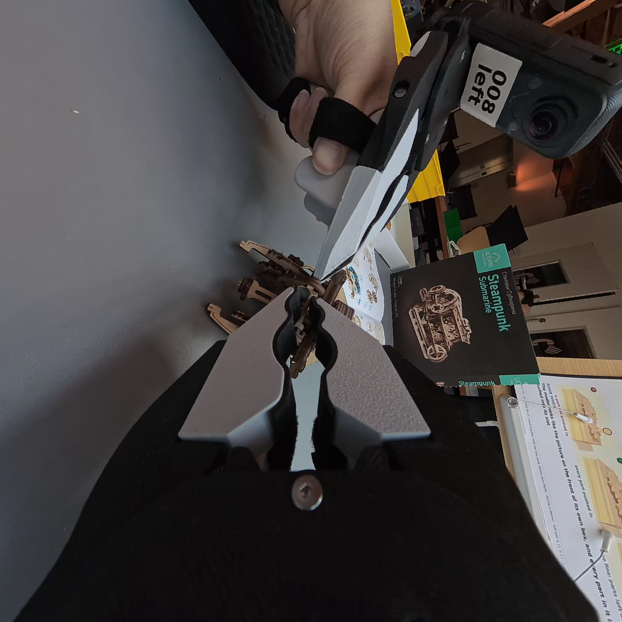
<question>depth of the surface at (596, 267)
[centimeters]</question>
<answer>Estimated at 371 centimeters.</answer>
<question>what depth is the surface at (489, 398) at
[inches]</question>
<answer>Depth: 47 inches.</answer>
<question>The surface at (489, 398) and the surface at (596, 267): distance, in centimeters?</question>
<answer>423 centimeters or so.</answer>
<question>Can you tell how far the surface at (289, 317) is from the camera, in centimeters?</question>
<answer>Close to 11 centimeters.</answer>
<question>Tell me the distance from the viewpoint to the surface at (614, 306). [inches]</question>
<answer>Close to 135 inches.</answer>
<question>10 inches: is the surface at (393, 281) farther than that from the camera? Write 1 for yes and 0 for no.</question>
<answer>1</answer>
